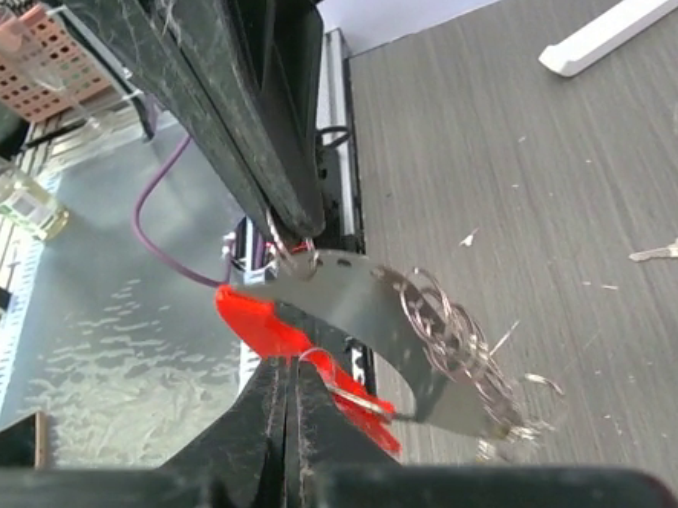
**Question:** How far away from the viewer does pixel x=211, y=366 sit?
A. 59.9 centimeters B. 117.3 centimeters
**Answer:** A.

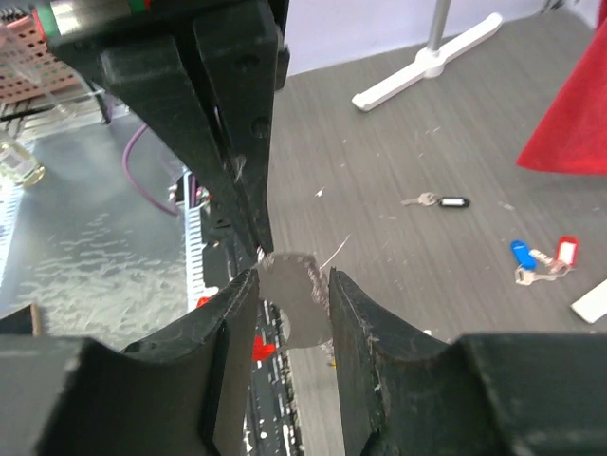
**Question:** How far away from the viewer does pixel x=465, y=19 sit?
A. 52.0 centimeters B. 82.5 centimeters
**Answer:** B.

